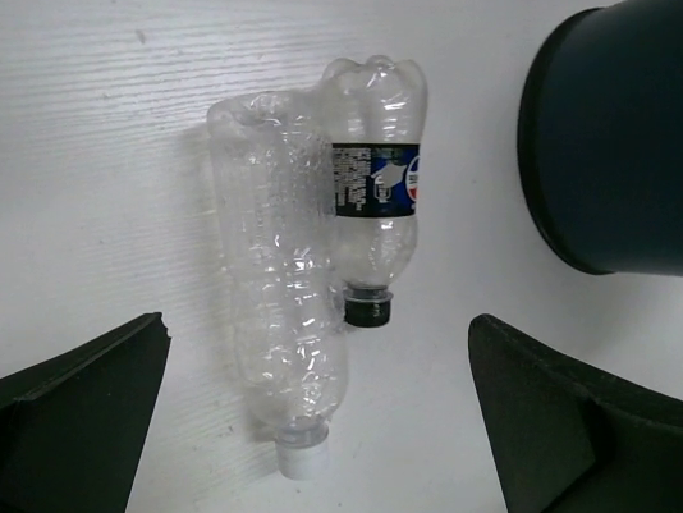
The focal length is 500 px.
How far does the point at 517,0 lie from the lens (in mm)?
390

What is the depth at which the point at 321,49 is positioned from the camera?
313 millimetres

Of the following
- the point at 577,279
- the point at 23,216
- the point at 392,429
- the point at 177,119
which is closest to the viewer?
the point at 23,216

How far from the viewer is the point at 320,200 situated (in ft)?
0.911

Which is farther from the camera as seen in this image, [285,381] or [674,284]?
[674,284]

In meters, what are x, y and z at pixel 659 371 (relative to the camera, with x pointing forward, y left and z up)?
(0.524, -0.335, -0.122)

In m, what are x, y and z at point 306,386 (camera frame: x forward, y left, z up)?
(0.276, 0.020, -0.072)

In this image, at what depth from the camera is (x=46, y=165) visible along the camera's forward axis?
24.5 centimetres

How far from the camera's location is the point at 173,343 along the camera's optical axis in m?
0.280

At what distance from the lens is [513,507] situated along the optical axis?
113 mm

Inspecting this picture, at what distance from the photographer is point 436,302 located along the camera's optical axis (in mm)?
370

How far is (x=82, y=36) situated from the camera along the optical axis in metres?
0.249

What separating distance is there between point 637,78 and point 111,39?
1.043ft

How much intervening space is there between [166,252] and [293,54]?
0.141 m

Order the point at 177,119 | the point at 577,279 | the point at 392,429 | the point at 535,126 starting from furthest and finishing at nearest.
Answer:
the point at 577,279 > the point at 535,126 > the point at 392,429 > the point at 177,119

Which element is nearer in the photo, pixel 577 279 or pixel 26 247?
pixel 26 247

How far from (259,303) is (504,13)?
0.962ft

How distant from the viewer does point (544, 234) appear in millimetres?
418

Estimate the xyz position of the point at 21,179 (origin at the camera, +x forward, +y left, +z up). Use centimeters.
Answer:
(24.0, 15.6, 3.7)

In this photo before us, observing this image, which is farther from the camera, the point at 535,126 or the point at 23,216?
the point at 535,126

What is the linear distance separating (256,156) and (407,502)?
10.93 inches

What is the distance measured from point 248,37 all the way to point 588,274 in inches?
13.92

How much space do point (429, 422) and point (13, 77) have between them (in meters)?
0.336
